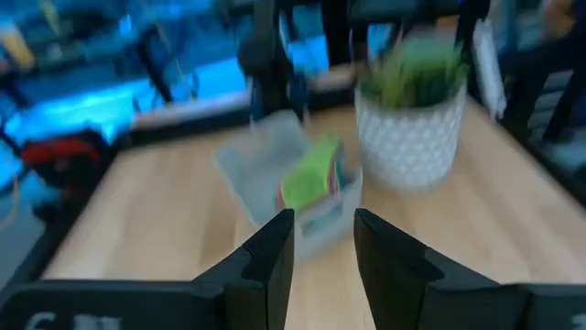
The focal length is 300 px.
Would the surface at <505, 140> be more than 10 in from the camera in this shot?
Yes.

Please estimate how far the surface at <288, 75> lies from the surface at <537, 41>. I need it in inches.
Roughly 19.5 in.

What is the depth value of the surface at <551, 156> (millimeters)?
Roughly 397 mm.

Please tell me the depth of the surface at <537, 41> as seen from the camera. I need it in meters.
Roughly 0.578 m.

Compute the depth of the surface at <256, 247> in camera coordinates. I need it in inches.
Roughly 2.9 in.

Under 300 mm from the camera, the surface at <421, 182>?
No.

